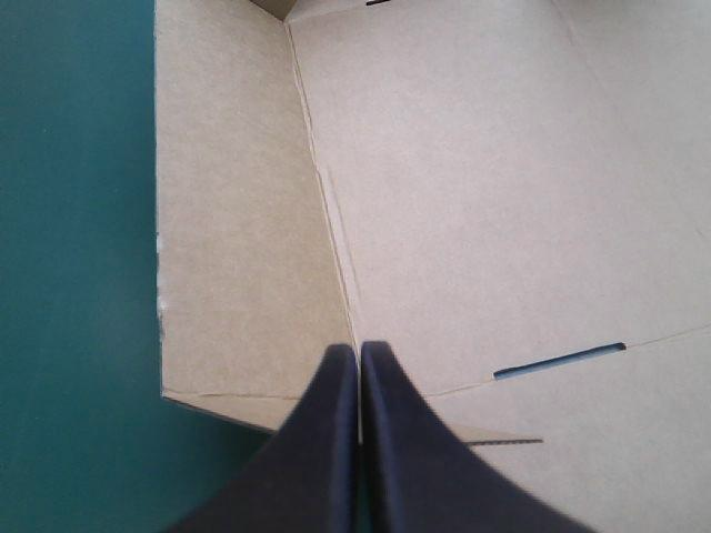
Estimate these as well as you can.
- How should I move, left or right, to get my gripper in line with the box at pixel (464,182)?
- Right
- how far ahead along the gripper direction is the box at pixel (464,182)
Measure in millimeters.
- Around 203 mm
